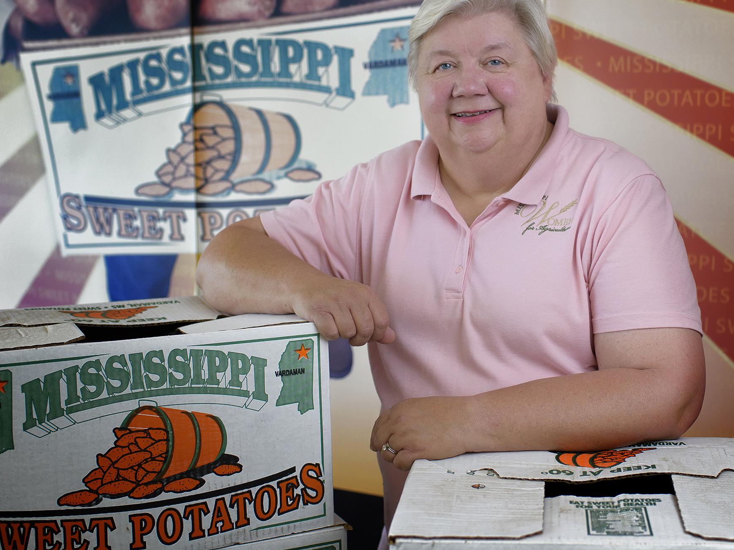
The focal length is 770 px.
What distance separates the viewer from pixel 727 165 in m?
1.88

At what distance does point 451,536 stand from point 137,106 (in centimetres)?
210

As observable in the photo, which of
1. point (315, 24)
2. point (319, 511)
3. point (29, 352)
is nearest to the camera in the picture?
point (29, 352)

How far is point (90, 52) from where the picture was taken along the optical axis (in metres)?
2.45

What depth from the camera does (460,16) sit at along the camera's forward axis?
1.28 m

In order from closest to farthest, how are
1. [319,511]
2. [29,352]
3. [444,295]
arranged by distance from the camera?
1. [29,352]
2. [319,511]
3. [444,295]

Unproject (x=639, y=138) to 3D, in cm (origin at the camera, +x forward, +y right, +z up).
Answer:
(199, 71, 36)

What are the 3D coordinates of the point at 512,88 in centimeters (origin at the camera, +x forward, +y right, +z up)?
(128, 24, 31)

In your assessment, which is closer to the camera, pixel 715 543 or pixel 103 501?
pixel 715 543

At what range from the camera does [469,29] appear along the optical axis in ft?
4.18

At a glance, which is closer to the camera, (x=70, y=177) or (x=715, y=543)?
(x=715, y=543)

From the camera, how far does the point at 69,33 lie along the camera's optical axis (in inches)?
95.9

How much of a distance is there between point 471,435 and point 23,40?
6.89ft

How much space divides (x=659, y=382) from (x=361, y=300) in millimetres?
441

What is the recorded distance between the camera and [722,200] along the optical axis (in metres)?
1.89

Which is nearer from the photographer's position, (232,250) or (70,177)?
(232,250)

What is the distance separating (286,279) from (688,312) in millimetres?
606

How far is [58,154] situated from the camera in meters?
2.48

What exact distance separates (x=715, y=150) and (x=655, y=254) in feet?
2.96

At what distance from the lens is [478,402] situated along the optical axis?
103 centimetres

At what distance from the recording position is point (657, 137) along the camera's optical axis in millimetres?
1969

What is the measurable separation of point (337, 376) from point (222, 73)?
3.46 feet

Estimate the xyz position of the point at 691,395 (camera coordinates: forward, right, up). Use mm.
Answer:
(1090, 461, -171)
